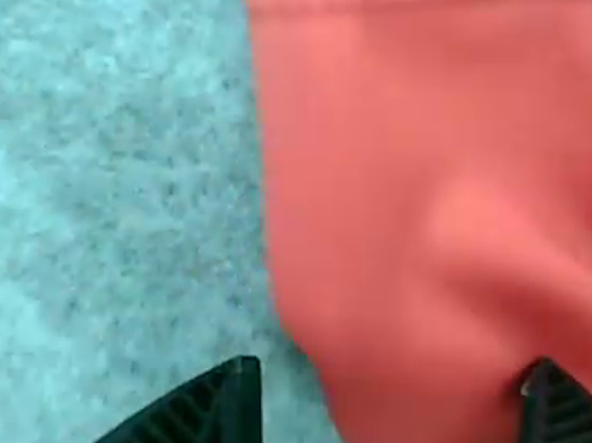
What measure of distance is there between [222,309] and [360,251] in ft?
0.093

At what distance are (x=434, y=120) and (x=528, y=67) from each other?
14mm

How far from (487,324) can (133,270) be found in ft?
0.186

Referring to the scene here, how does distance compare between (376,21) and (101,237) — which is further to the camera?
(101,237)

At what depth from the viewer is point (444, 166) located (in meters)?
0.109

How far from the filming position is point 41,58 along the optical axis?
0.111 m

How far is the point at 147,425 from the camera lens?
0.340ft

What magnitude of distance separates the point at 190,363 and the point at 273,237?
3.2 cm

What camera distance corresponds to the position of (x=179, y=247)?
0.125 meters

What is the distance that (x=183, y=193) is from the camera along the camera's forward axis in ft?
0.393

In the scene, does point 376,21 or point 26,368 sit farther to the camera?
point 26,368

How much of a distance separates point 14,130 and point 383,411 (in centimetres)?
7.3

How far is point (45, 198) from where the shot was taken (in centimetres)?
12.1

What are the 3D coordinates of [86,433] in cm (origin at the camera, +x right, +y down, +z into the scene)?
(-3.9, 3.9, 14.4)

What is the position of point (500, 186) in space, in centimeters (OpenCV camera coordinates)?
(2.9, -0.5, 11.0)

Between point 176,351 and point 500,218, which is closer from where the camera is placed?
point 500,218

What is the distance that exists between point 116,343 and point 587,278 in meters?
0.077

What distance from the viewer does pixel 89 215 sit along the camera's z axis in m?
0.122

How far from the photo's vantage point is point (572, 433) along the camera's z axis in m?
0.102

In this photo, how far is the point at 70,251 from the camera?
0.411 ft

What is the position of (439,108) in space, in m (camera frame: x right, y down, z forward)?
(0.020, -0.015, 0.106)
